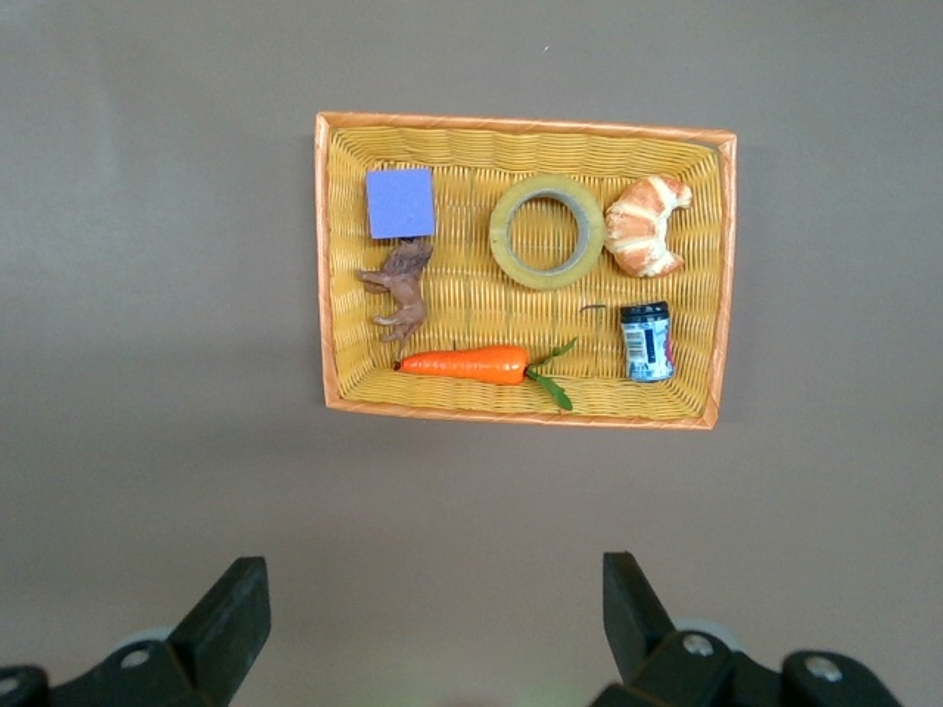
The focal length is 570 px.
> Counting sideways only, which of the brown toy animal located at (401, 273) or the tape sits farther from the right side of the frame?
the brown toy animal
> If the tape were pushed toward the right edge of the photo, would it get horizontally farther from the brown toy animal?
yes
